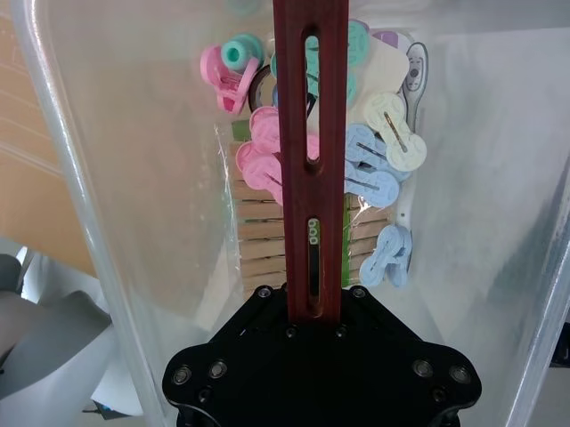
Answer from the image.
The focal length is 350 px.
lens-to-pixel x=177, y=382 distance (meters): 0.106
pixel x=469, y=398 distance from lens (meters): 0.100
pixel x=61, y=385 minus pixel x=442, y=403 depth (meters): 0.409
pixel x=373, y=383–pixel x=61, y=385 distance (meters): 0.572
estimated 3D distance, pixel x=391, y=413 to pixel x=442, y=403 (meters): 0.015
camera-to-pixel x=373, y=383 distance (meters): 0.104
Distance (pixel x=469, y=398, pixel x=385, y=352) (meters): 0.026
